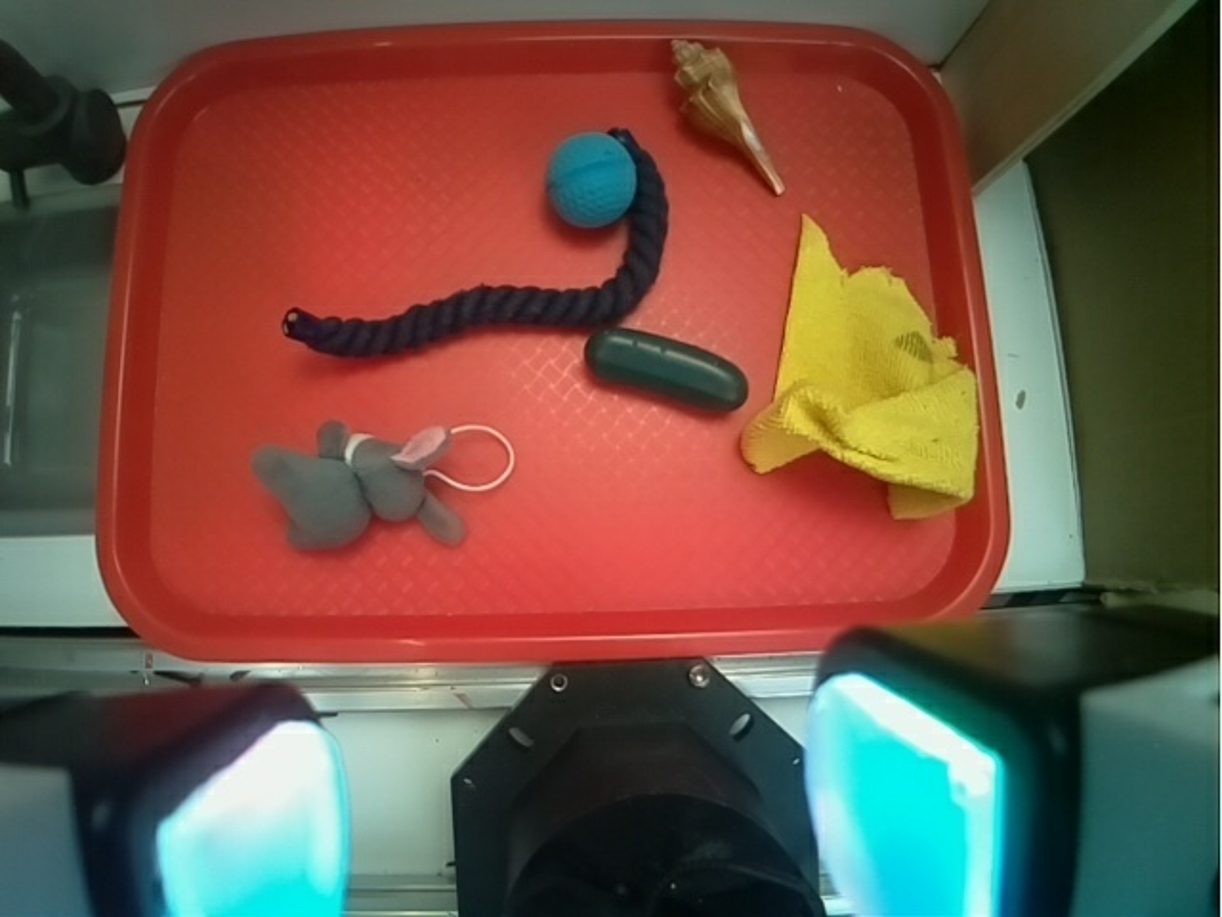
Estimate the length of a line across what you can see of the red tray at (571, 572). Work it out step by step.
True size ≈ 40.5 cm
Edge pixels: (108, 350), (989, 337)
Size in the image = √((989 - 108)² + (350 - 337)²) = 881 px
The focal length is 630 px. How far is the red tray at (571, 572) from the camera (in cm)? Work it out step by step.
Depth = focal length · true size / size in the image = 630 · 40.5 / 881 = 29.0 cm
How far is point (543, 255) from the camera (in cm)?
29.6
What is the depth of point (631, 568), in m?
0.28
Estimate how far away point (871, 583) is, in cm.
28.6
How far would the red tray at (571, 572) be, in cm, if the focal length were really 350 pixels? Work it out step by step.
Depth = focal length · true size / size in the image = 350 · 40.5 / 881 = 16.1 cm
